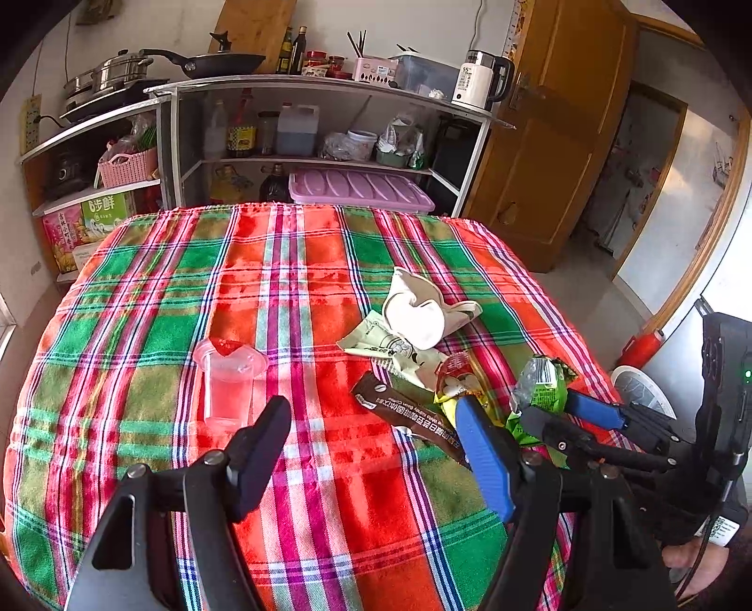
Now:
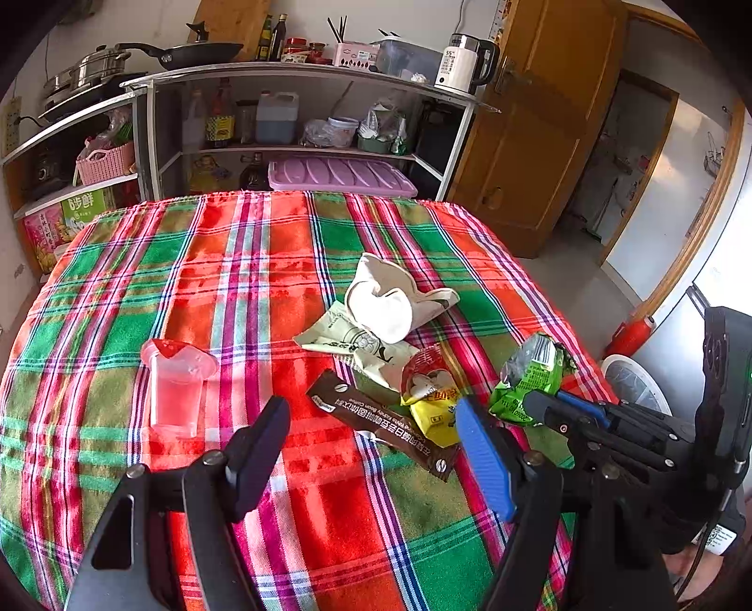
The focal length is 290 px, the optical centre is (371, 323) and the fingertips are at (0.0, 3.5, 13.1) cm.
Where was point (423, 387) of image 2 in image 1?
[454, 387]
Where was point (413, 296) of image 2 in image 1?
[443, 307]
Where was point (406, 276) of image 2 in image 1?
[434, 289]
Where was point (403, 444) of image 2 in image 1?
[436, 438]
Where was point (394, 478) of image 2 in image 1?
[427, 469]
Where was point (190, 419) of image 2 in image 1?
[241, 414]
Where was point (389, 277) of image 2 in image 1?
[424, 289]
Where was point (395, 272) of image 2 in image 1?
[425, 285]
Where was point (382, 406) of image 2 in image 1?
[418, 404]
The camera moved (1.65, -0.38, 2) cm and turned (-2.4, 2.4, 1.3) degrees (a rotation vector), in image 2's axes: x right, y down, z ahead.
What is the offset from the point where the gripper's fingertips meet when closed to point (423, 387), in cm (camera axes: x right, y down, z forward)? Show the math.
Same point in image 1: (454, 387)
Lens distortion: too large to triangulate
Depth ≈ 15.6 cm
Right of the camera = (x - centre x) × depth / focal length = (423 - 371) × 15.6 / 290 = 2.8 cm
Down from the camera = (y - centre y) × depth / focal length = (387 - 323) × 15.6 / 290 = 3.4 cm
From the fingertips = (right, down, depth) - fingertips = (2.8, 3.4, 15.6) - (0.0, 3.5, 13.1) = (2.8, -0.1, 2.5) cm
Is that point where the fingertips would close? no
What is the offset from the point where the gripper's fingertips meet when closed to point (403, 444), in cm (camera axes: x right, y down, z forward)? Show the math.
Same point in image 1: (436, 438)
Lens distortion: too large to triangulate
Depth ≈ 14.4 cm
Right of the camera ≈ 1.7 cm
Down from the camera ≈ 6.4 cm
From the fingertips = (right, down, depth) - fingertips = (1.7, 6.4, 14.4) - (0.0, 3.5, 13.1) = (1.7, 2.9, 1.3) cm
Is that point where the fingertips would close? no
